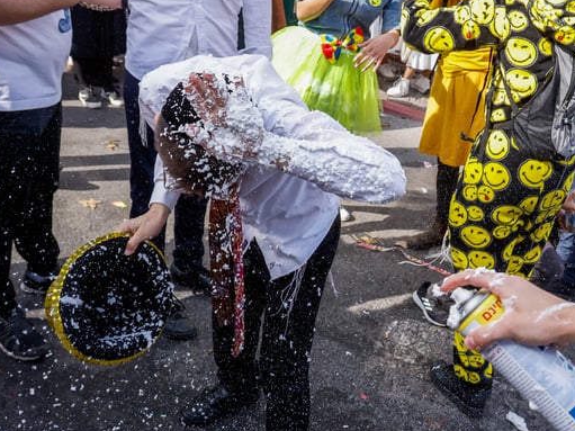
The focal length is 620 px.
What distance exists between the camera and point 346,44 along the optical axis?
3.98 metres

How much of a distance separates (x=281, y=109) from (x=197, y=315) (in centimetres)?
209

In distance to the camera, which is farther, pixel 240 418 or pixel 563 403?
pixel 240 418

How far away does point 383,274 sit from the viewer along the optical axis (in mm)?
4283

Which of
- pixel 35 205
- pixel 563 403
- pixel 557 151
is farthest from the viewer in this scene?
pixel 35 205

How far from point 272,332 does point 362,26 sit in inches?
126

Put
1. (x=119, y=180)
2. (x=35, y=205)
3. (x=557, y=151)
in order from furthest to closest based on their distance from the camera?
1. (x=119, y=180)
2. (x=35, y=205)
3. (x=557, y=151)

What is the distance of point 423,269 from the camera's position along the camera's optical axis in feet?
14.4

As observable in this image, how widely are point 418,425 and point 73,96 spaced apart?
18.5 ft

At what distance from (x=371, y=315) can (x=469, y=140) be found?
136 cm

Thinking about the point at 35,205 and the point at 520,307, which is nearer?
the point at 520,307

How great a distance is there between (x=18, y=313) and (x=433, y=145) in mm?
2751

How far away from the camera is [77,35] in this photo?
656 cm

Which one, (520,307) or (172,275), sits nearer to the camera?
(520,307)

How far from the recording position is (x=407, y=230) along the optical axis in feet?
16.4

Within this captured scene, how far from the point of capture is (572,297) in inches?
161

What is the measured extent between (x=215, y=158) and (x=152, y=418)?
1559 mm

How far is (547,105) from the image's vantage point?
2.68m

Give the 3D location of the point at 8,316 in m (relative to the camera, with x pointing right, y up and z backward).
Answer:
(-1.32, -0.49, -3.28)

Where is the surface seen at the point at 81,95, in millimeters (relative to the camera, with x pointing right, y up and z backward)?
(-2139, 1298, -7129)

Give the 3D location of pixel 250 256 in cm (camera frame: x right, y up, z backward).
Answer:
(-11, -14, -219)

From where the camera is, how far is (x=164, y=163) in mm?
1922

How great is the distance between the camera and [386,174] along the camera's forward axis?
179 cm
